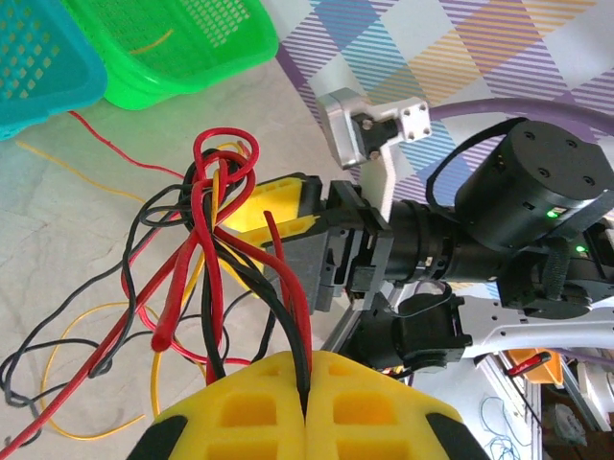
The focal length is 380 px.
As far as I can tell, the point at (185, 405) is 6.7 cm from the camera.
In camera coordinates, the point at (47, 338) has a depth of 28.3 cm.
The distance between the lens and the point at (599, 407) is 112.3 cm.
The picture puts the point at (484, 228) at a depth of 22.2 cm.
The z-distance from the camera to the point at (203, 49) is 52.1 cm.
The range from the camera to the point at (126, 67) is 31.7 cm.
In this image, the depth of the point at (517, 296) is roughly 25.8 cm.
